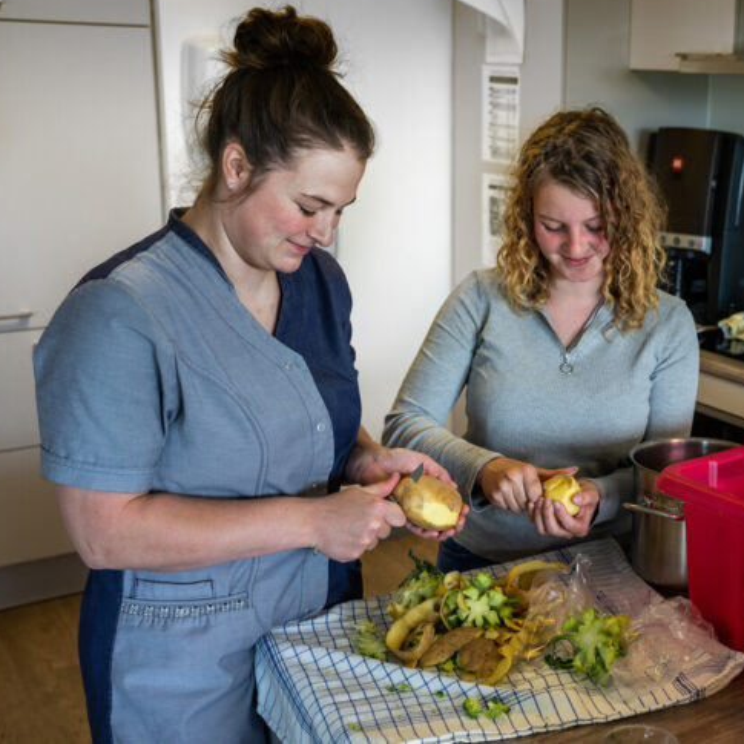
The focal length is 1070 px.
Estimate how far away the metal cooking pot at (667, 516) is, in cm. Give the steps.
Edge pixels: (708, 437), (654, 587)
Actual span ≈ 21.4 cm
Span in pixels = sqrt((708 - 654)^2 + (587 - 437)^2) = 159 px
Depth = focal length * actual span / span in pixels = 1070 * 21.4 / 159 = 144.0 cm
